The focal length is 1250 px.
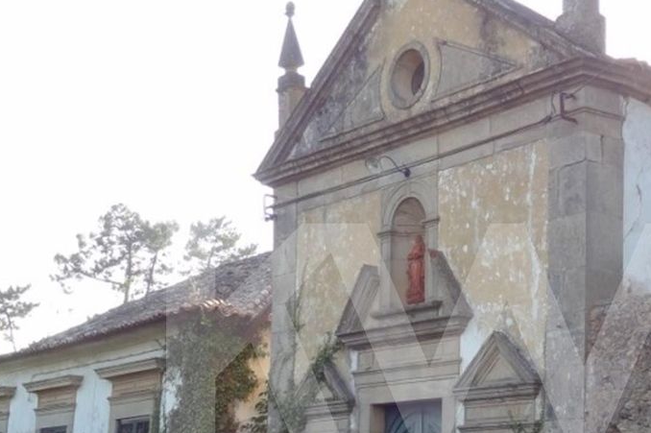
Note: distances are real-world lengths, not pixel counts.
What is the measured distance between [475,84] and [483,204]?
132cm

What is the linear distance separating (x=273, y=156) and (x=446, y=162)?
338cm

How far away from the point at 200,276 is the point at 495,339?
29.8 ft

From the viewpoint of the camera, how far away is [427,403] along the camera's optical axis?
13055 millimetres

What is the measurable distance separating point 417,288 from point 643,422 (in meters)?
3.53

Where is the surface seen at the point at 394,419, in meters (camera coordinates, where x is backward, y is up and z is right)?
(-13.56, -2.22, 0.75)

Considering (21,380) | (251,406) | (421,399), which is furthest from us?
(21,380)

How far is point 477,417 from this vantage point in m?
12.1

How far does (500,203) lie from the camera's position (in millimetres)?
12476

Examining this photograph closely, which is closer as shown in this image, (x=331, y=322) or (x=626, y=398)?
(x=626, y=398)

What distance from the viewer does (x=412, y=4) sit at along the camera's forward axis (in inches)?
561

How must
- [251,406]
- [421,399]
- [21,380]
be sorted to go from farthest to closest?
[21,380], [251,406], [421,399]

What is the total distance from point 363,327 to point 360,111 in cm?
266

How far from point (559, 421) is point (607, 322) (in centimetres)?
105

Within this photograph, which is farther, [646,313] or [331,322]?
[331,322]

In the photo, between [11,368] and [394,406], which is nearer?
[394,406]

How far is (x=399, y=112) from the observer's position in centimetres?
1409

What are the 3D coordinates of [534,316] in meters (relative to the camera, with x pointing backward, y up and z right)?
(-11.78, -0.95, 2.00)

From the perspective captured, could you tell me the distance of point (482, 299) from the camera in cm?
1242

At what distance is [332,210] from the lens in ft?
49.2

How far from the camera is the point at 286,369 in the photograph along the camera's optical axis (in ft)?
49.5

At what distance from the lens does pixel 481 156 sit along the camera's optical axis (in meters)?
12.8

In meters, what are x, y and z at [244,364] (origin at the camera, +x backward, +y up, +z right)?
(-16.47, -1.95, -1.07)
